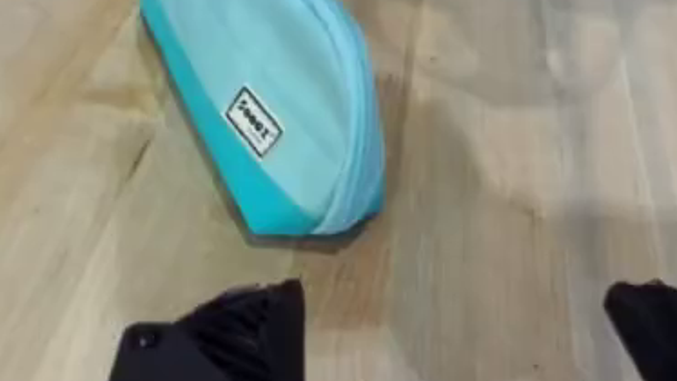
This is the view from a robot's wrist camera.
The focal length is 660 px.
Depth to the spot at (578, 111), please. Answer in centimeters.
That's 43.1 centimeters.

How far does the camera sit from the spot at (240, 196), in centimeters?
Approximately 31.3 centimeters.

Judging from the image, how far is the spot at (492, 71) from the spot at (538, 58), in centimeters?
Around 4.0 centimeters.

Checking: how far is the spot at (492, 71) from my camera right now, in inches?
It's about 17.5 inches away.

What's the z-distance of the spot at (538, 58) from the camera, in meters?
Roughly 0.463 meters from the viewpoint.

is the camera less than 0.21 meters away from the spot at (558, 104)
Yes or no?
no

